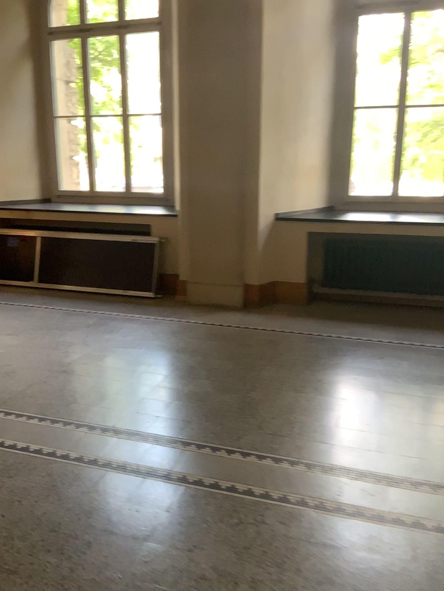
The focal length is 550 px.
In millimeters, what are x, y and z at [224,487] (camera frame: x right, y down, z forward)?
(13, 879, 2540)

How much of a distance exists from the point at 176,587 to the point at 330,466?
105cm

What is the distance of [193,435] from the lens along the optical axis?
9.89 feet

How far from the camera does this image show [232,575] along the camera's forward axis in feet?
6.62

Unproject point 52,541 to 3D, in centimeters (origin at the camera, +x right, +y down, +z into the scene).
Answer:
(-66, 96, 216)

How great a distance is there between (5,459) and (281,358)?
2.12 meters

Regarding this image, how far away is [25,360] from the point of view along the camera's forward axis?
13.3ft

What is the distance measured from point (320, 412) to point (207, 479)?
967 mm

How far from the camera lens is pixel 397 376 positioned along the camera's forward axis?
12.5ft

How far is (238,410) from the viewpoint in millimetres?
3325

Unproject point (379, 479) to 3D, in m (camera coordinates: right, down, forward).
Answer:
(0.74, 0.86, 2.61)

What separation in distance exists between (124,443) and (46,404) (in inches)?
28.1

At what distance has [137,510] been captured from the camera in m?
2.37

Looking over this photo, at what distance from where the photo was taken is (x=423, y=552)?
2.14 meters

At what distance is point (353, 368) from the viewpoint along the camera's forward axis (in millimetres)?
3967

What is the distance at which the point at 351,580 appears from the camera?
2003mm

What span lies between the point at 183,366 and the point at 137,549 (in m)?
1.94

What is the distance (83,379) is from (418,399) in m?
2.19
